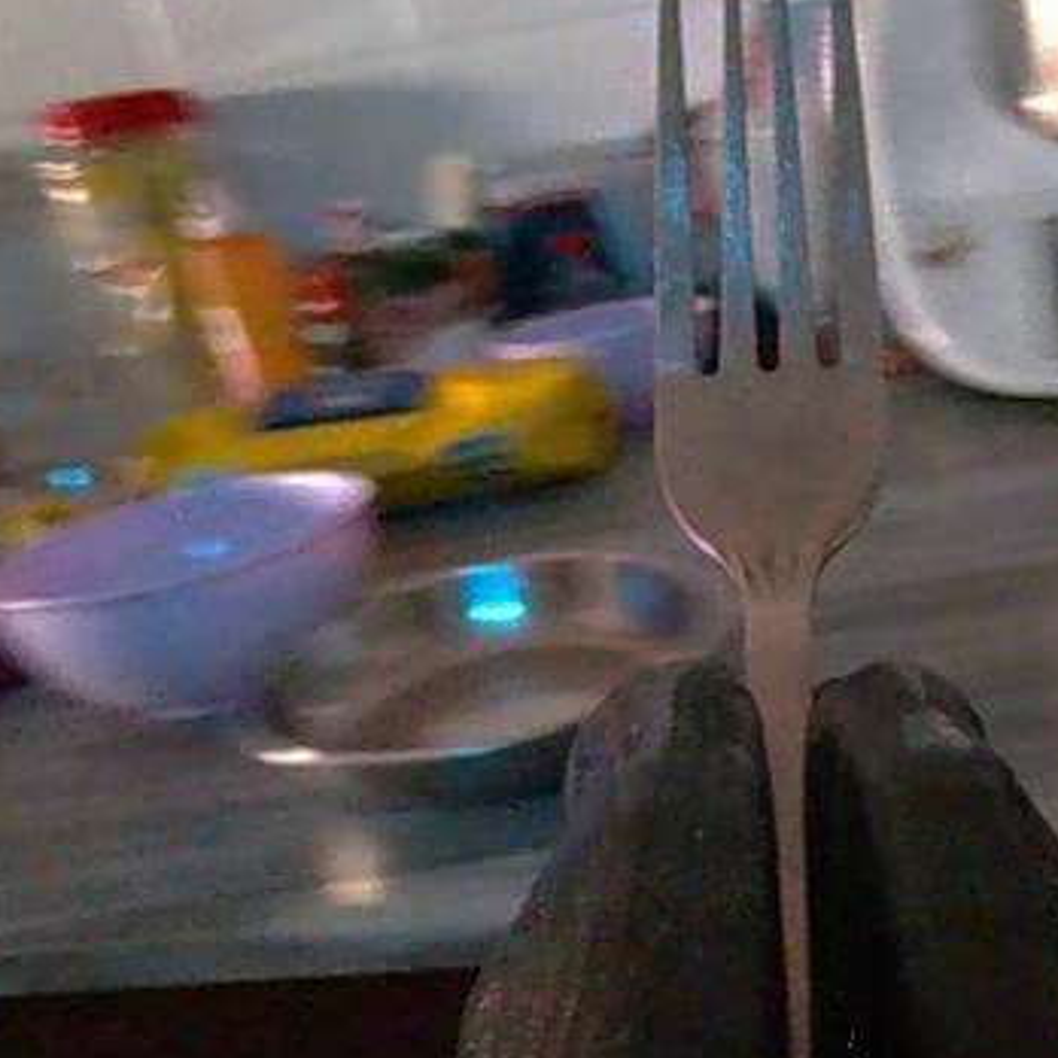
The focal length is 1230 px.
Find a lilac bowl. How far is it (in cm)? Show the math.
Location: (165, 606)
Opposite edges: (0, 650), (369, 558)
Apparent size = √((369 − 0)² + (650 − 558)²) = 380 px
Real size ≈ 12.8 cm
Distance from the camera = focal length × real size / apparent size = 1230 × 12.8 / 380 = 41.4 cm
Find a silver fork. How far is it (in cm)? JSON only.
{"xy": [767, 454], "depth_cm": 11.3}
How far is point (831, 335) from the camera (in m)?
0.121
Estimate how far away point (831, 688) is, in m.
0.096
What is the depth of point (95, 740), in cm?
44.5
